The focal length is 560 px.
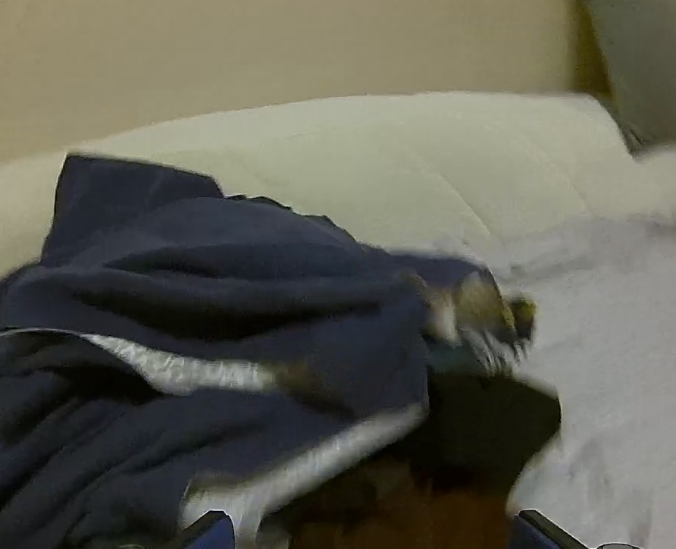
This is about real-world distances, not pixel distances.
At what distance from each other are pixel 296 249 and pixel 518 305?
0.260 m

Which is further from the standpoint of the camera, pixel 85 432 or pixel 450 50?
pixel 450 50

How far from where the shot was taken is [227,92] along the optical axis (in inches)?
30.43

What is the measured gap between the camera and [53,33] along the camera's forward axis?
628 millimetres

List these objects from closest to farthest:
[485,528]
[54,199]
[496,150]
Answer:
[485,528] → [54,199] → [496,150]

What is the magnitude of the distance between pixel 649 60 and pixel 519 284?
589 mm

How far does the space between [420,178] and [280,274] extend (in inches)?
18.91

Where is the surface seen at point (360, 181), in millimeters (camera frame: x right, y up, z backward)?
(29, 124, -744)

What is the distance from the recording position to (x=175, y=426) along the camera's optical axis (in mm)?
305

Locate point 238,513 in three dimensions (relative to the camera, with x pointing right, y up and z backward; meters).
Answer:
(-0.050, -0.114, -0.253)

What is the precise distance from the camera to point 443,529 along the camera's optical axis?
14.38 inches

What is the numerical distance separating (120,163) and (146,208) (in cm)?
9.0

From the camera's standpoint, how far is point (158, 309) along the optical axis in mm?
334

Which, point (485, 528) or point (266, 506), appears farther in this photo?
point (485, 528)

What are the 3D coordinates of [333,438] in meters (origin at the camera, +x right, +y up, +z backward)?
(-0.003, -0.093, -0.310)

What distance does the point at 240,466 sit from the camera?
277mm

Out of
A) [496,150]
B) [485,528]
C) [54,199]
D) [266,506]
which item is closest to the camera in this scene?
[266,506]

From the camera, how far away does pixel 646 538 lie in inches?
16.80

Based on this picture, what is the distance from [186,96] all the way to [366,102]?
0.252m

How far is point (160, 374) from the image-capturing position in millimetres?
323

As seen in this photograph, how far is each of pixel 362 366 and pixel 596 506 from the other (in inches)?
12.20

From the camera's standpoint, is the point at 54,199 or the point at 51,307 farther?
the point at 54,199

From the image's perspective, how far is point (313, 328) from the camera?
320 mm
